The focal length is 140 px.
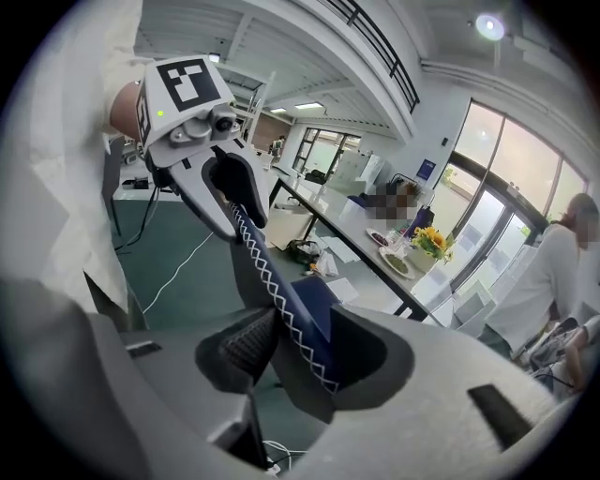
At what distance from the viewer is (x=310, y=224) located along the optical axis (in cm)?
156.0

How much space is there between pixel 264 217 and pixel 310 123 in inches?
269.79

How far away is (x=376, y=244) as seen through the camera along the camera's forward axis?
514mm

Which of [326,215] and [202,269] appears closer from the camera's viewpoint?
[326,215]

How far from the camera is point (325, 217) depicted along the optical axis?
0.552 m

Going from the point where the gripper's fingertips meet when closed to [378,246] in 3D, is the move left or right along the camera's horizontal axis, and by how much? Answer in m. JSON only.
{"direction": "right", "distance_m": 0.304}

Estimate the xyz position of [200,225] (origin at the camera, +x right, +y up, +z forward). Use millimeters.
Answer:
(-1031, 115, 1265)

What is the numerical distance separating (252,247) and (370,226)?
723 mm

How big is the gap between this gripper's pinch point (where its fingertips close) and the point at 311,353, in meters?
0.040

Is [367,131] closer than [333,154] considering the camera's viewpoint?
Yes

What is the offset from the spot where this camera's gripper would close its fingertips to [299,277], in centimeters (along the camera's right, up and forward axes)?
(-0.9, -31.6, 113.1)

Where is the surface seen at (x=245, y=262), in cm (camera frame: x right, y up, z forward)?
(-5.2, -2.3, 12.4)

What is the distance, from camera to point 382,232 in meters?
0.695

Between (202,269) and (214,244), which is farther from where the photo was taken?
(214,244)

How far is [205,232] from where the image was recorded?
1.223 metres

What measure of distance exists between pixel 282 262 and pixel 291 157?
5754mm

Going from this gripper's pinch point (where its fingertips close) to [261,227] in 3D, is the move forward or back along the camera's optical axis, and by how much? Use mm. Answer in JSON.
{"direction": "forward", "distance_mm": 61}

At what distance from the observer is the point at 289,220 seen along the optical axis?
1.408 meters

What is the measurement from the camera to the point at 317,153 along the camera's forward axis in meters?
5.061

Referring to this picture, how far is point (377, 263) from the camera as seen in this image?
0.399 meters

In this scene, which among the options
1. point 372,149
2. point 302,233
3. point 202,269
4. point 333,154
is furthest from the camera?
point 333,154

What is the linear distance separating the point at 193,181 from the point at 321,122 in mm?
6462

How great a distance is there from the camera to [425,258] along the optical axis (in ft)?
1.506

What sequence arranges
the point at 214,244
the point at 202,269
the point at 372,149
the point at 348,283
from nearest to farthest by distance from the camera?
the point at 202,269
the point at 214,244
the point at 348,283
the point at 372,149

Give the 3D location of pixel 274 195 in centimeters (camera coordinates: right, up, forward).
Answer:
(-19.7, 30.1, 99.9)

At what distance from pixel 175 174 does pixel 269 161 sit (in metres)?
5.073

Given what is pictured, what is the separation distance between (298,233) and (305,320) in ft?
4.944
